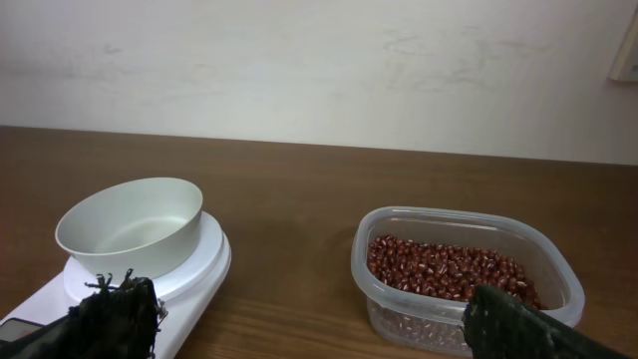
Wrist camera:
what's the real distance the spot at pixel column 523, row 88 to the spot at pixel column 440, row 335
Around 45.9 cm.
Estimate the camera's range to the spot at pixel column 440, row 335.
Around 23.9 cm.
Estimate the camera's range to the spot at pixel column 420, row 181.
Around 50.5 cm.
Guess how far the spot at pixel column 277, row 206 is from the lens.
Around 45.0 cm.
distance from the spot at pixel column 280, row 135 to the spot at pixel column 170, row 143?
Around 22.5 cm.
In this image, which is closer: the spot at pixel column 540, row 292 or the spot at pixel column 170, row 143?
The spot at pixel column 540, row 292.
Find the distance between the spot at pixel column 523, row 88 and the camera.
Around 52.3 cm.
